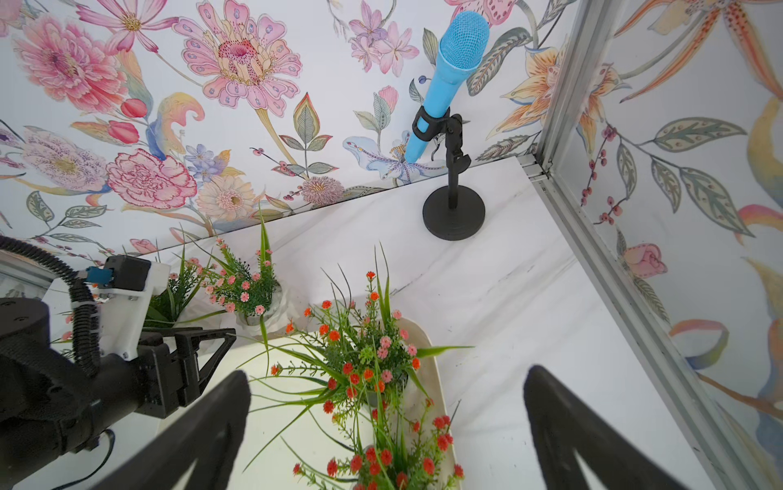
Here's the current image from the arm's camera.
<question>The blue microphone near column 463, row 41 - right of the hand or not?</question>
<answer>yes</answer>
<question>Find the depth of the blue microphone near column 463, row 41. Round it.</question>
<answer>27 cm</answer>
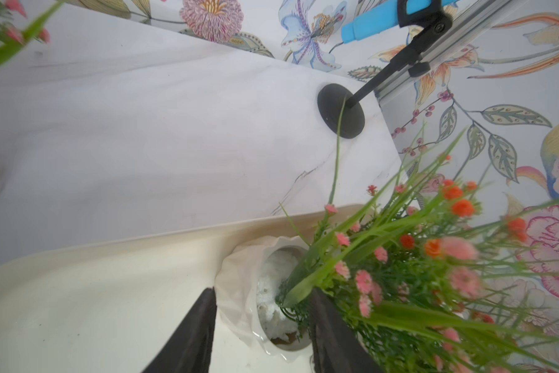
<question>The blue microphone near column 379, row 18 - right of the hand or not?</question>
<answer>yes</answer>
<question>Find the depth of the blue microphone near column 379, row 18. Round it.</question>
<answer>29 cm</answer>
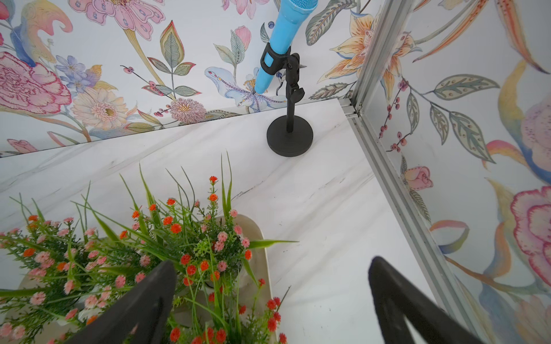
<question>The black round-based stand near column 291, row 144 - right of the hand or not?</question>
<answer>yes</answer>
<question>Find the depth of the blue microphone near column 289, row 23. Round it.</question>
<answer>26 cm</answer>
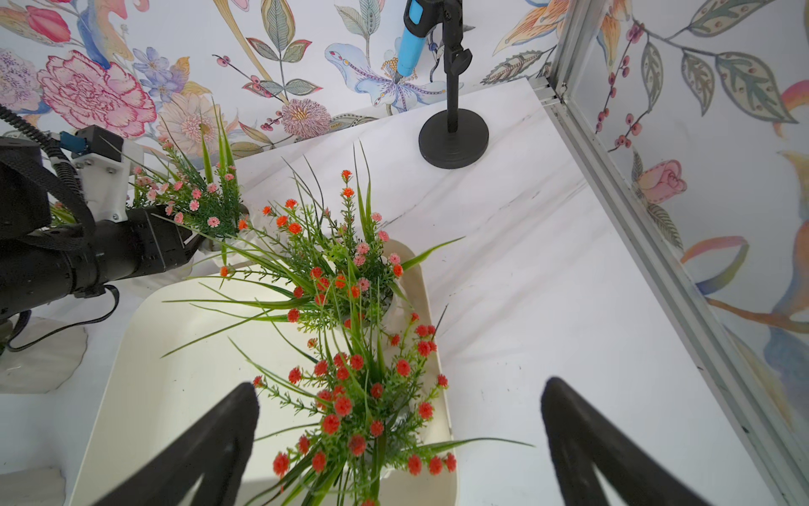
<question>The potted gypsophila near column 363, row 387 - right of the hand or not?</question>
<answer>no</answer>
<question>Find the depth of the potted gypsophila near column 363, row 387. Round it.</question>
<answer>20 cm</answer>
